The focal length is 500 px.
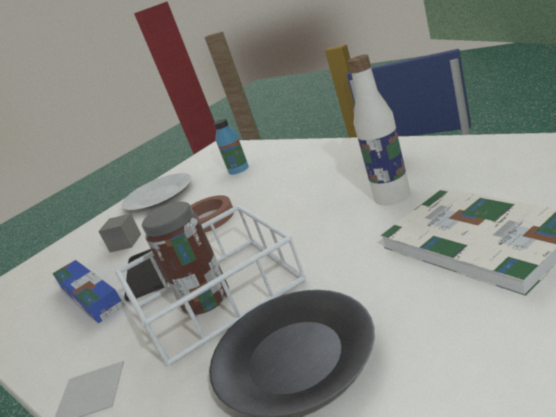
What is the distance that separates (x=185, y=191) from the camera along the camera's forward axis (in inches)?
45.39

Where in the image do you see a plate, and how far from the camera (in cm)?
(156, 191), 120.5 cm

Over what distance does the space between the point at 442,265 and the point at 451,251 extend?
0.074ft

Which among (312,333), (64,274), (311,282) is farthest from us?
(64,274)

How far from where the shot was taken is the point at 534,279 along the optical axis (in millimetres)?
539

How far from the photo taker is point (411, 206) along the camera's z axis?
0.77 m

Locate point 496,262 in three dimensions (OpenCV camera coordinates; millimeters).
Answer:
(245, 60, 561)

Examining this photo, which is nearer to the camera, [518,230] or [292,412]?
[292,412]

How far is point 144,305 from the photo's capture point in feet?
2.51

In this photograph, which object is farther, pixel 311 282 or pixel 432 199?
pixel 432 199

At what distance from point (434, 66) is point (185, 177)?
107.9 cm

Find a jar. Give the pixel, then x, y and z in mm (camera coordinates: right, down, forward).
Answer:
[184, 255], at (-122, 61, 650)

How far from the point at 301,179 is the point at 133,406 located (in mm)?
552

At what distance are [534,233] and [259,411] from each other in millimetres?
373

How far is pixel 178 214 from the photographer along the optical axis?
646mm

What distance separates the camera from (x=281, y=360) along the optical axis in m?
0.56

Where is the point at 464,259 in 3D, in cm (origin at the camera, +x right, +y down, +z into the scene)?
(21.8, 6.0, 58.3)

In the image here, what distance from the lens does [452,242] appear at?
618 millimetres

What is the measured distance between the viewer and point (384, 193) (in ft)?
2.58

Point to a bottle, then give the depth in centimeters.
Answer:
(377, 137), 74.4 centimeters
